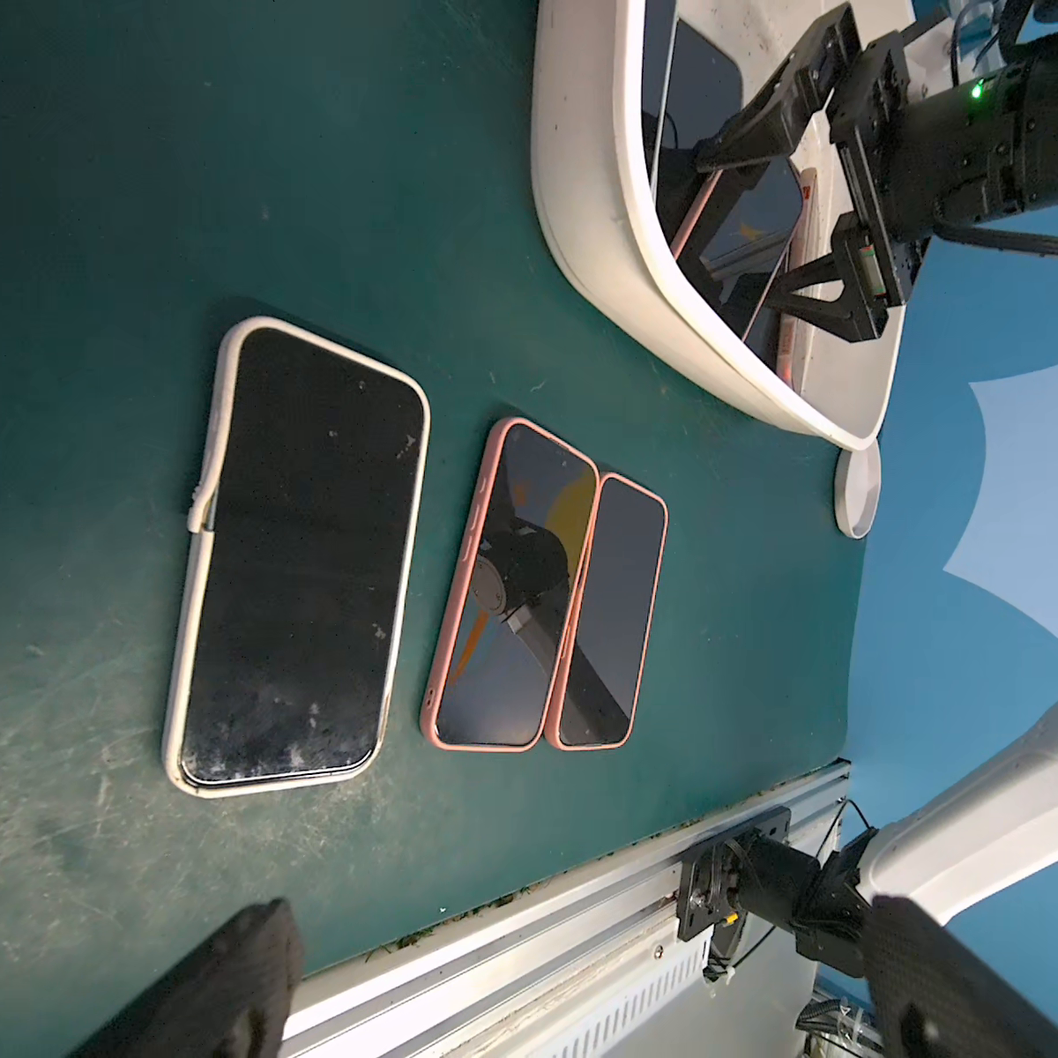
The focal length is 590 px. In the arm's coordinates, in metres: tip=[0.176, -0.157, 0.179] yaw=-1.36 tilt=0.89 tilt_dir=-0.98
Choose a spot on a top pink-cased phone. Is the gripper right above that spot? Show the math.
Top pink-cased phone: at (480, 696)
Going straight down, the gripper lands at: (226, 667)
Error right in the picture ≈ 0.106 m
Error up in the picture ≈ -0.042 m
Picture right, in the arm's axes = (cos(yaw), sin(yaw)) = (cos(-1.36), sin(-1.36)) = (0.209, -0.978)
Picture up, in the arm's axes = (-sin(yaw), cos(yaw)) = (0.978, 0.209)
Move = error right × picture right + error up × picture up = 0.106 × (0.209, -0.978) + (-0.042) × (0.978, 0.209) = (-0.019, -0.112) m
Target = tip + move = (0.176, -0.157) + (-0.019, -0.112) = (0.157, -0.269) m
Length of the move = √((-0.019)² + (-0.112)²) = 0.114 m
Lined up (within 0.02 m)? 0.114 ≥ 0.02, so no
